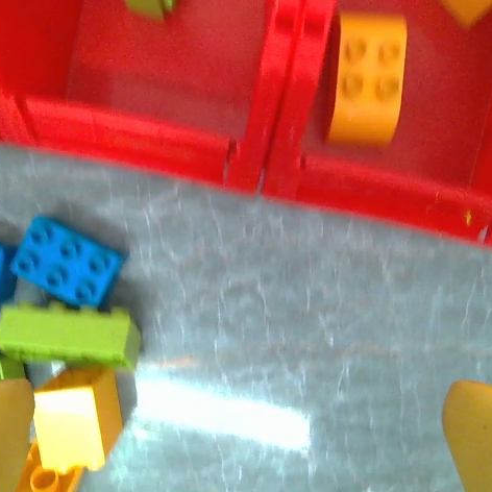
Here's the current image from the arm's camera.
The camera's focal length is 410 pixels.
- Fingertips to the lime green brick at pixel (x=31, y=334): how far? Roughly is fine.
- 14 centimetres.
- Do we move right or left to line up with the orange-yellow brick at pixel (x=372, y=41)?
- Right.
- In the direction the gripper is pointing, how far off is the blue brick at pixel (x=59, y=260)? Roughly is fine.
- 11 centimetres.
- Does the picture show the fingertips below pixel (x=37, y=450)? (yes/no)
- No.
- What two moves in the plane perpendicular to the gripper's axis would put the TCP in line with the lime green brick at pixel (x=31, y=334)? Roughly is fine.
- Left: 10 centimetres, down: 5 centimetres.
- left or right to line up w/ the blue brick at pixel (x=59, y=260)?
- Left.
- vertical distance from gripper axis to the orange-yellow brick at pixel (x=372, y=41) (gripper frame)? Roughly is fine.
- Up: 8 centimetres.
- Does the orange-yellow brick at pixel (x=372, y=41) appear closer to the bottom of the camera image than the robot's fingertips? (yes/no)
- No.
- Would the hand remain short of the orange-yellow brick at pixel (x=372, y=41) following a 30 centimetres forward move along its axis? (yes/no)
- No.
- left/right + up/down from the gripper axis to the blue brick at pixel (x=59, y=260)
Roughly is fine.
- Left: 9 centimetres, down: 2 centimetres.
